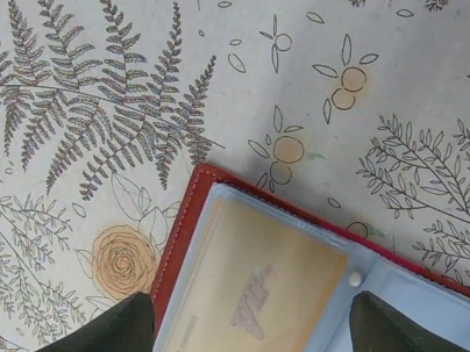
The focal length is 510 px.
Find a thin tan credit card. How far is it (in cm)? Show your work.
Position in the image: (268, 270)
Edge pixels: (189, 277), (308, 338)
Span in the image = √((308 − 189)² + (338 − 277)²) = 134 px
Real span ≈ 5.7 cm
Distance from the camera = focal length × real span / span in the image = 510 × 5.7 / 134 = 21.7 cm
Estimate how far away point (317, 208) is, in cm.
20.5
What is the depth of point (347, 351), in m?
0.205
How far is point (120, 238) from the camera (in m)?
0.241
